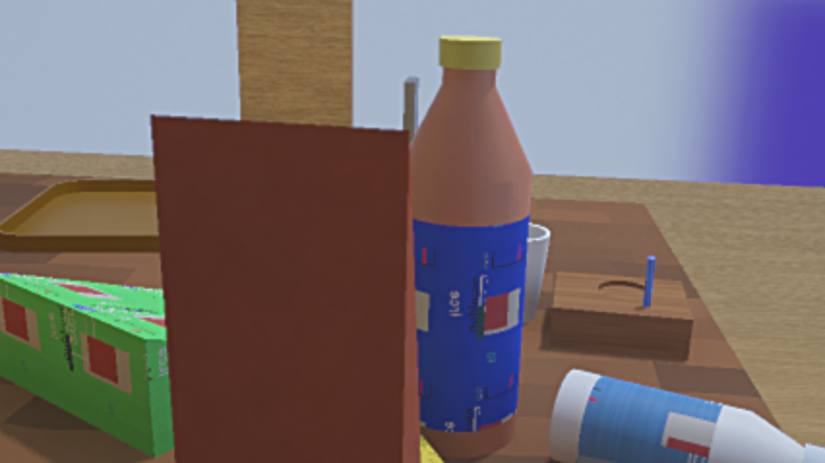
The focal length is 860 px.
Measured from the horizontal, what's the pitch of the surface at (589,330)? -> 90 degrees
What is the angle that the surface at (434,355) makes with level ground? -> 90 degrees
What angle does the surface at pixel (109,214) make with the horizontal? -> 0 degrees
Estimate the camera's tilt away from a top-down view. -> 73 degrees
